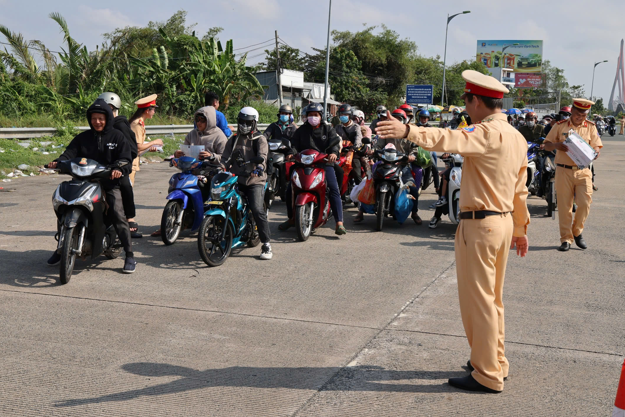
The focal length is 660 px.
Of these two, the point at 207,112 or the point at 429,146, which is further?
the point at 207,112

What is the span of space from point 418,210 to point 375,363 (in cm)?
713

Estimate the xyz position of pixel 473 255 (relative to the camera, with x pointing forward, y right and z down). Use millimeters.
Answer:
(3988, 978, 286)

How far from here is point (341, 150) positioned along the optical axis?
1044 centimetres

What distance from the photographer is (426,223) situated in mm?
10316

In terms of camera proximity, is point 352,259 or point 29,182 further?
point 29,182

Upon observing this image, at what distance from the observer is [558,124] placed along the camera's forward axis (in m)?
8.43

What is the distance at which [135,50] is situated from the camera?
3549 cm

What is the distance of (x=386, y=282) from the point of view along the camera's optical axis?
21.9ft

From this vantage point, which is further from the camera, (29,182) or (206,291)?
(29,182)

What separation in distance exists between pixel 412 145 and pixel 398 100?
59380 mm

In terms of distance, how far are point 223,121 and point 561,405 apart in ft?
23.1

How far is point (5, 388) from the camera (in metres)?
4.00

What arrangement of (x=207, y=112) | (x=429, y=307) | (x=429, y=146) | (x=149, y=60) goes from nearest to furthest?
(x=429, y=146) < (x=429, y=307) < (x=207, y=112) < (x=149, y=60)

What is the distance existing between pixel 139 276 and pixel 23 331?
1805 millimetres

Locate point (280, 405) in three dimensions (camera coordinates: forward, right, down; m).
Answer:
(3.82, -0.18, 1.13)

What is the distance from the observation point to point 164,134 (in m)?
24.2

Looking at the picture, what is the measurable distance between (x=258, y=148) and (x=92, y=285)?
2.46m

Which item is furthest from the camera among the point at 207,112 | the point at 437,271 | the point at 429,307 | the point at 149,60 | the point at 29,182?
the point at 149,60

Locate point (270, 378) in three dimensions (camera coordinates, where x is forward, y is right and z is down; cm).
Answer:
(419, -26, 107)

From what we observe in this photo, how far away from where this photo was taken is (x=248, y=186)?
7616mm

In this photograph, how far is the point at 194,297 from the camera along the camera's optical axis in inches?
236

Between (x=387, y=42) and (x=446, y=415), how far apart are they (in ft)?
220
